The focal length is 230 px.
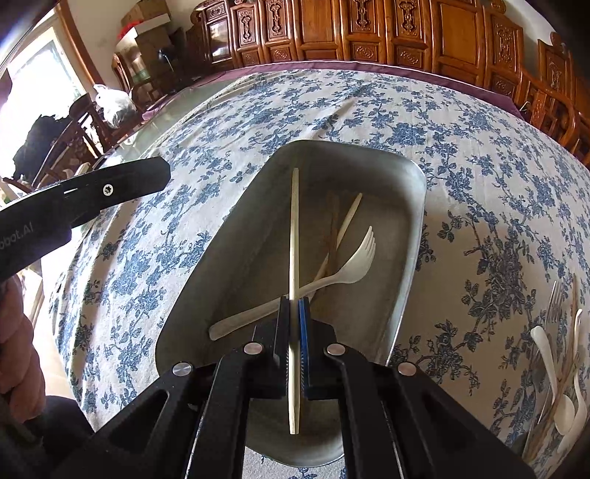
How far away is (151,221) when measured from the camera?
0.839ft

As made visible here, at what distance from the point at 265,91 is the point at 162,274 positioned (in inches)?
17.07

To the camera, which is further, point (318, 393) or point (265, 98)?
point (265, 98)

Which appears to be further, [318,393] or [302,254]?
[302,254]

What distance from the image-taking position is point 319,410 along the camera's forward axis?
0.123 metres

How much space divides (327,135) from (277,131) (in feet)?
0.253

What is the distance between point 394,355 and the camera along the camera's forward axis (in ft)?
0.434

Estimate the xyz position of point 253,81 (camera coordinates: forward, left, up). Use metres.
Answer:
(0.468, 0.104, 0.437)

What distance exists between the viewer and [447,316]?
13.5cm

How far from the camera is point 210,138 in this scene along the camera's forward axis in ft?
1.100

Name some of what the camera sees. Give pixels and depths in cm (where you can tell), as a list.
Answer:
- white plastic fork (346, 272): 15.4 cm
- pale chopstick (293, 235): 14.7 cm
- grey metal tray (410, 235)

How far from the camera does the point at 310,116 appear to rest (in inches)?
12.05

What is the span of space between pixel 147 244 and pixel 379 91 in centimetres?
45.2

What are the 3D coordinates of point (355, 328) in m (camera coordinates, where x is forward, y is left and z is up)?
(0.147, -0.043, -0.055)

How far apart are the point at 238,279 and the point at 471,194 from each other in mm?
247

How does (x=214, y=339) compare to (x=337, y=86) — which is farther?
(x=337, y=86)

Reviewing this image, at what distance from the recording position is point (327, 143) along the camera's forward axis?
0.174 m

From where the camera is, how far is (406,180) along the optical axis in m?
0.158
